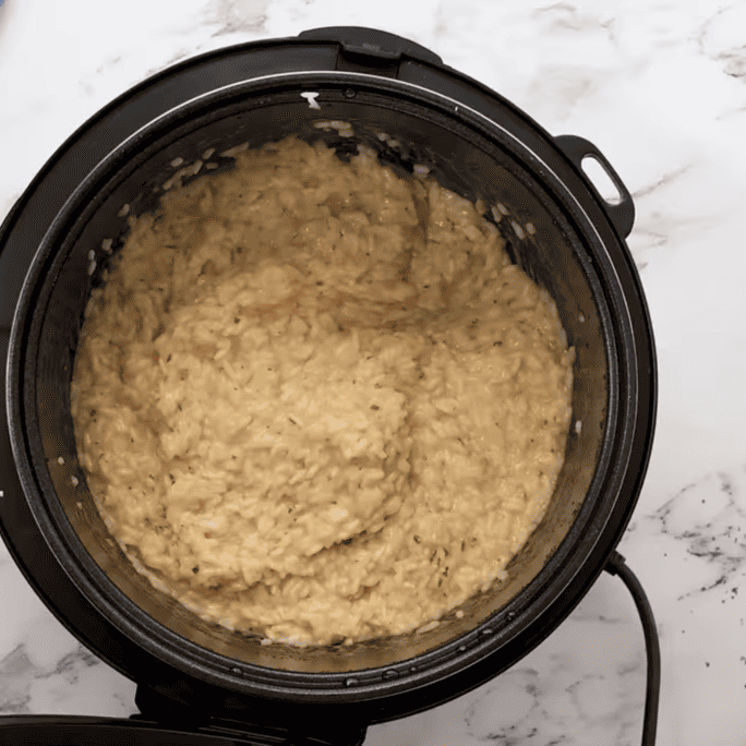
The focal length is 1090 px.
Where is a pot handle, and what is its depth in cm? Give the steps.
Location: (592, 152)
Edge pixels: (569, 135), (632, 227)
Size in the image = √((632 - 569)² + (227 - 135)²) = 112 px
Actual size ≈ 4.8 cm
Depth = focal length × actual size / size in the image = 1090 × 4.8 / 112 = 46.7 cm
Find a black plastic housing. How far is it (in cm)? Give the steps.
Location: (73, 264)
Edge pixels: (68, 626), (528, 118)
Size in the image = √((528 - 68)² + (626 - 118)²) = 685 px
Actual size ≈ 28.4 cm
Depth = focal length × actual size / size in the image = 1090 × 28.4 / 685 = 45.2 cm
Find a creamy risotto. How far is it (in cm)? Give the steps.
Location: (319, 398)
Edge pixels: (134, 225), (504, 563)
Size in the image = √((504 - 134)² + (563 - 225)²) = 501 px
Actual size ≈ 23.6 cm
Depth = focal length × actual size / size in the image = 1090 × 23.6 / 501 = 51.3 cm
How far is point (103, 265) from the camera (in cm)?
49.9
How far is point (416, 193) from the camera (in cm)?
52.1
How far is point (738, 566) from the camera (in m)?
0.571
